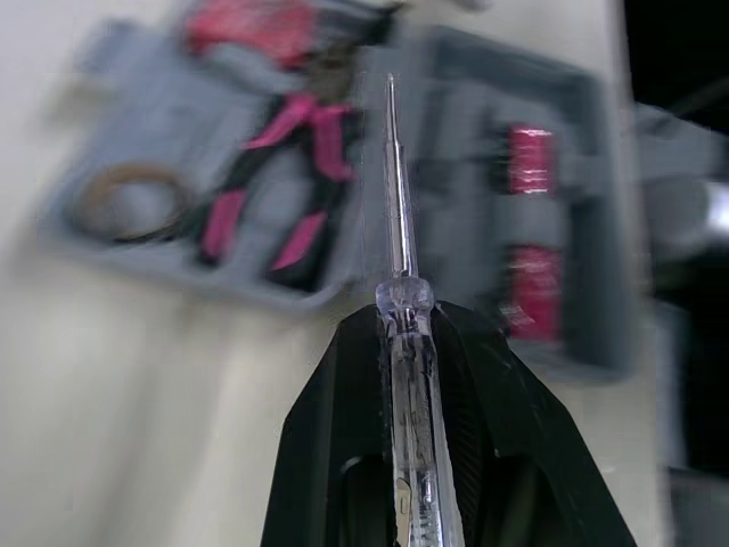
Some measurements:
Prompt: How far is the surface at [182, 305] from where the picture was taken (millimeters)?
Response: 175

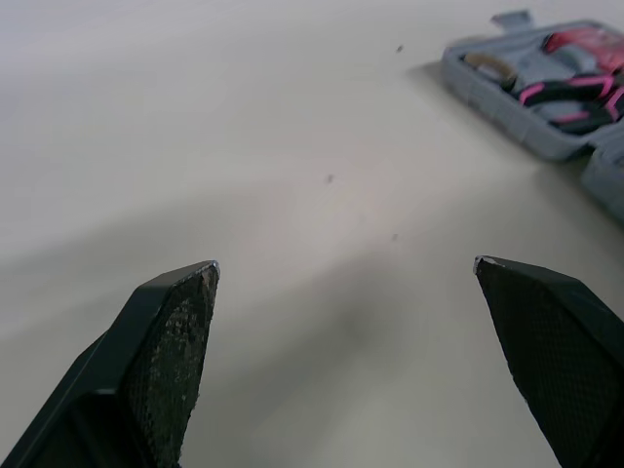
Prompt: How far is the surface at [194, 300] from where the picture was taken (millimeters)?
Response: 84

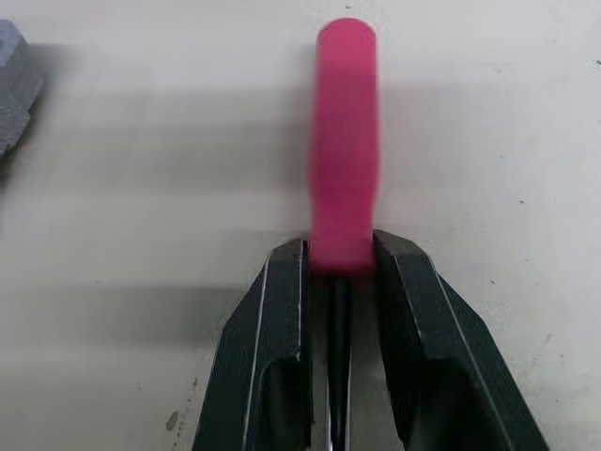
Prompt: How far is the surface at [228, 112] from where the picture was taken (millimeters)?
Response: 120

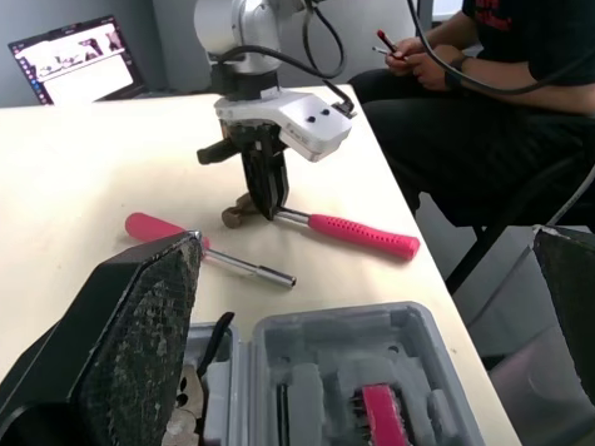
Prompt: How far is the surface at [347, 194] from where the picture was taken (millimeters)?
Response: 480

